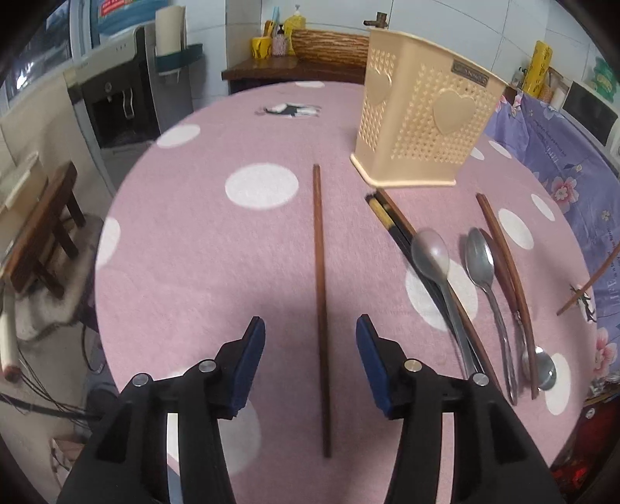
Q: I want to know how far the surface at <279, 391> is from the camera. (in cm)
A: 12.1 centimetres
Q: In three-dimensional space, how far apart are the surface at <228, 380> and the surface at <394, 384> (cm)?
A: 5.8 centimetres
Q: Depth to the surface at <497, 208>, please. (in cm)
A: 24.2 centimetres
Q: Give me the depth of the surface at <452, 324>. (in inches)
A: 5.9 inches
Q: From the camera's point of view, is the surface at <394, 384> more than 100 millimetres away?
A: No
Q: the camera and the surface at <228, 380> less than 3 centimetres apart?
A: No
